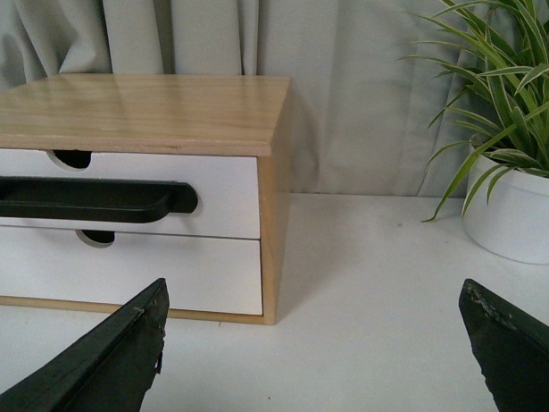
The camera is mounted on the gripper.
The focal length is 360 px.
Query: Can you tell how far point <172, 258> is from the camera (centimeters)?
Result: I'd estimate 34.4 cm.
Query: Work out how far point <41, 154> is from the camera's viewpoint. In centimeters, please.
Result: That's 30.3 cm.
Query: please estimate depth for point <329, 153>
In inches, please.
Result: Roughly 23.3 in.
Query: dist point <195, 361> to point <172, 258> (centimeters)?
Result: roughly 10.5 cm
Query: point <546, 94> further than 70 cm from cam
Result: no
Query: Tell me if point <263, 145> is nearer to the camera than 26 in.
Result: yes
